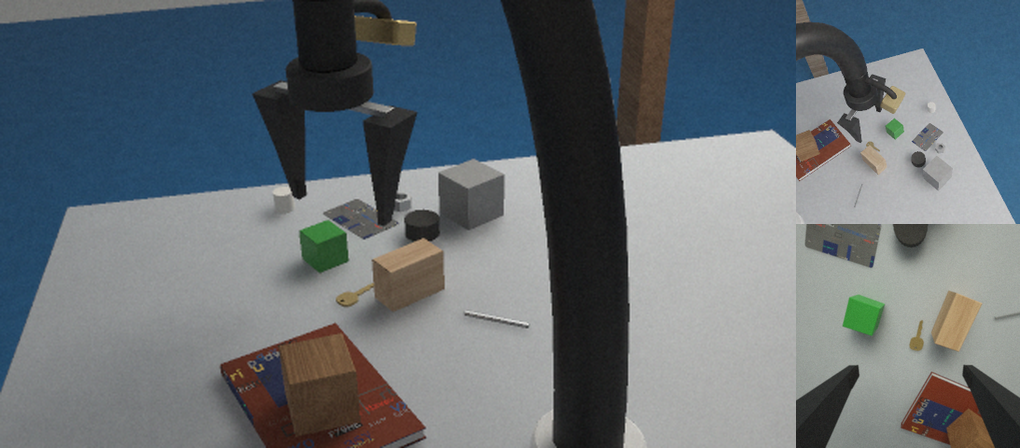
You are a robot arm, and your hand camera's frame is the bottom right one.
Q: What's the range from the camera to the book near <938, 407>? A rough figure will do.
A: Roughly 28 centimetres
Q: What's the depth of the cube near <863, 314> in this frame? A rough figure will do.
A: Roughly 21 centimetres
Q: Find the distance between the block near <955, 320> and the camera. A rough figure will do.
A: Roughly 20 centimetres
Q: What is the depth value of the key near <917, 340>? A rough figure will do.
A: Roughly 26 centimetres
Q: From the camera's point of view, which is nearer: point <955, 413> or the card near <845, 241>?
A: The card near <845, 241>
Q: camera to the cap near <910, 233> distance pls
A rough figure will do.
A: Roughly 20 centimetres
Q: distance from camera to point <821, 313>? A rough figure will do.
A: Roughly 25 centimetres
